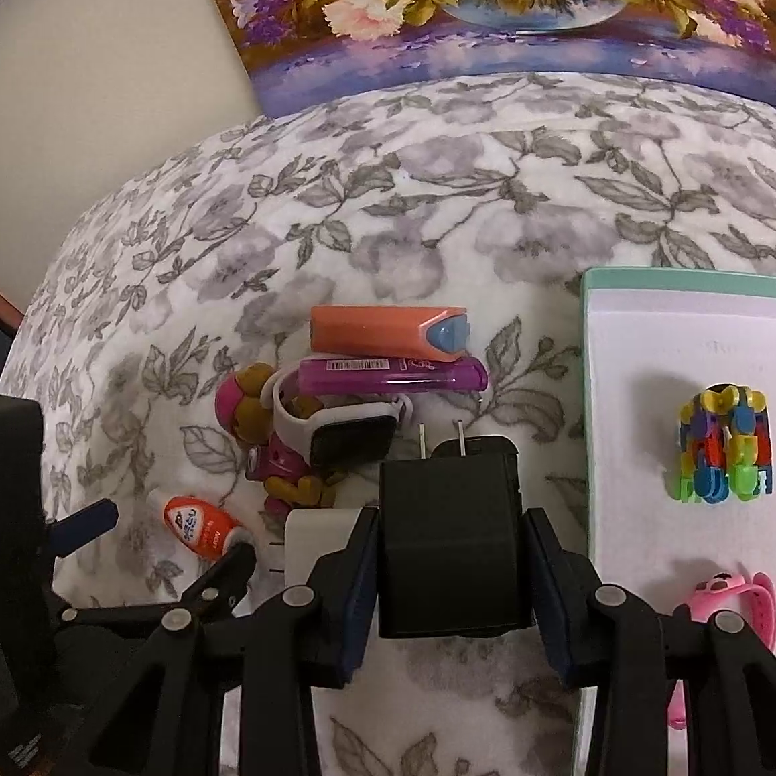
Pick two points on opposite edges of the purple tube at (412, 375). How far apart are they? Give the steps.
Physical span ≈ 8.0 cm
Edges: (297, 376), (487, 375)
Apparent span = √((487 - 297)² + (376 - 375)²) = 190 px
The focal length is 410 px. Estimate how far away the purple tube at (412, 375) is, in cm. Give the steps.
Distance = focal length · physical span / apparent span = 410 · 8.0 / 190 = 17.3 cm
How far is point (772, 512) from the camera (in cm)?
13.5
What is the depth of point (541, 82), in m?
0.274
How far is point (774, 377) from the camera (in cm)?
15.4
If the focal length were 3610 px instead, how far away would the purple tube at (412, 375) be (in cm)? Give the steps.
Distance = focal length · physical span / apparent span = 3610 · 8.0 / 190 = 152.0 cm
